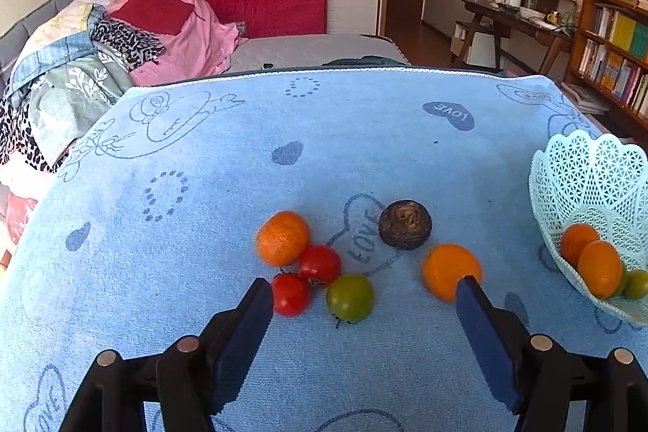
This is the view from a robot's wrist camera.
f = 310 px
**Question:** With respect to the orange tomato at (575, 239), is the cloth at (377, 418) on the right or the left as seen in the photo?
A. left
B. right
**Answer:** A. left

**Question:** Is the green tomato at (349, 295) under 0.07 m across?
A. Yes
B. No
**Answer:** A. Yes

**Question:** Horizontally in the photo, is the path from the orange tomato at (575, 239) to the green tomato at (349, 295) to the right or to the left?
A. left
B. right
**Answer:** A. left

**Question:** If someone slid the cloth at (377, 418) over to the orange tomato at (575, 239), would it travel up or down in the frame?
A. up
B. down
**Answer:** A. up

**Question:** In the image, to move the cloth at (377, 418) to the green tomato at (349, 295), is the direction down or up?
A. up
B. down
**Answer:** A. up

